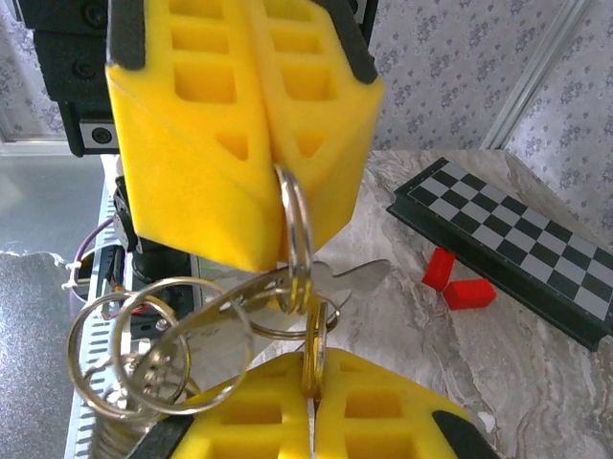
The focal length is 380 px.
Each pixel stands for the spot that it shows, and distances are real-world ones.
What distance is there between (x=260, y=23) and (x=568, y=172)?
88.4 cm

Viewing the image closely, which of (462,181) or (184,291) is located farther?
(462,181)

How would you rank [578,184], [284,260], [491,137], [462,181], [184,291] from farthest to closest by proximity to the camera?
[491,137], [578,184], [462,181], [184,291], [284,260]

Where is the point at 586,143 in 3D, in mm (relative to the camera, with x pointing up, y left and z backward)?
(169, -547, -727)

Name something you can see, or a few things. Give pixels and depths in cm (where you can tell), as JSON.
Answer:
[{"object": "silver split keyring", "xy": [293, 225]}, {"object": "folded chessboard", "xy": [517, 249], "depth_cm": 56.6}, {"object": "brass-coloured key", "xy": [313, 354], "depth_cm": 7.5}, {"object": "flat silver key", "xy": [359, 277]}]

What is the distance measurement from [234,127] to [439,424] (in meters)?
0.058

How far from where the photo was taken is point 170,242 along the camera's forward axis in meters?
0.074

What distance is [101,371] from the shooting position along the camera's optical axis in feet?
1.246

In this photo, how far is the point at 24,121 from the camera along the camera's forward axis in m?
0.608

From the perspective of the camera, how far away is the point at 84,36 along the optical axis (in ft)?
0.327

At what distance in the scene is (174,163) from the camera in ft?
0.199

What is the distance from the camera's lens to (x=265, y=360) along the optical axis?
41.9cm

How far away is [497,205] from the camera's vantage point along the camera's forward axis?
639mm

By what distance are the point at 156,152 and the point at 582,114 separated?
904 millimetres

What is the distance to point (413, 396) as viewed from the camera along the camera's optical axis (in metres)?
0.069

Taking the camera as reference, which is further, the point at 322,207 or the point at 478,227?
the point at 478,227

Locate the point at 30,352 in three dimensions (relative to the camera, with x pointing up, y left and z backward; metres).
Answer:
(-0.128, 0.289, -0.386)

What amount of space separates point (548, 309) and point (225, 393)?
0.581 m
